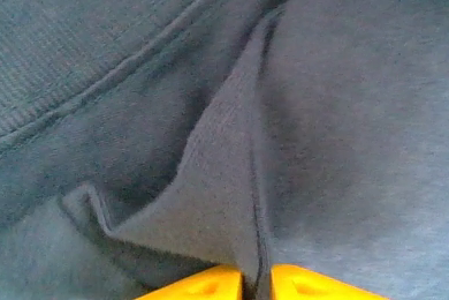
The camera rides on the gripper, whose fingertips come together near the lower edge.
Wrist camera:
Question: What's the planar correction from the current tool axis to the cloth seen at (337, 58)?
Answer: right 16 mm, up 44 mm

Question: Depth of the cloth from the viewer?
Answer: approximately 89 mm

